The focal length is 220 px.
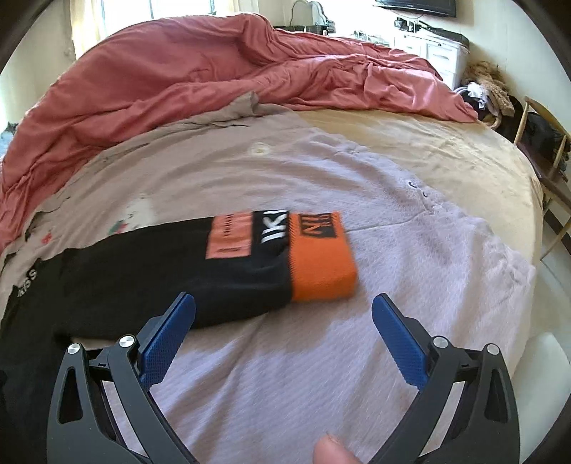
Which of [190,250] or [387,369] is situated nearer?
[387,369]

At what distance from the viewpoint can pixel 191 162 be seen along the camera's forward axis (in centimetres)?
30.3

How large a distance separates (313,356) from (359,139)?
0.334 m

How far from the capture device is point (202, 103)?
40.3 centimetres

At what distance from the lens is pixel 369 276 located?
0.166m

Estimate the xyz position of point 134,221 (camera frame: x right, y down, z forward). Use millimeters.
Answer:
(-196, -18, 241)

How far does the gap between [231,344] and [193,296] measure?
48mm

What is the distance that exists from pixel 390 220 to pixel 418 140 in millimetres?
253

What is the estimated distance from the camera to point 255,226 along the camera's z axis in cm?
20.5

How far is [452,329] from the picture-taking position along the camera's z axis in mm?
113

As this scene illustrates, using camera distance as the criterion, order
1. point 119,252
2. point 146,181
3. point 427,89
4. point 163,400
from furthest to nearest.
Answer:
point 427,89
point 146,181
point 119,252
point 163,400

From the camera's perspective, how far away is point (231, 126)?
1.345 feet

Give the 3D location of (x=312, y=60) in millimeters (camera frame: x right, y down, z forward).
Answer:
(76, -462, 442)

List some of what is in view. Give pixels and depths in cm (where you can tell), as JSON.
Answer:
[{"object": "orange cuff", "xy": [321, 264], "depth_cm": 15.9}, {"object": "pale lilac sheet", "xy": [321, 374], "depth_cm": 12.0}, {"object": "wooden chair", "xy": [542, 164]}]

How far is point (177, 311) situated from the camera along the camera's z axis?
0.089 m

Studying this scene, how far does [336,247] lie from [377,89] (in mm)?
487

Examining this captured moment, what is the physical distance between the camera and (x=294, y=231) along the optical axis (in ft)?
0.620

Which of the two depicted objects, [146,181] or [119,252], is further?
[146,181]
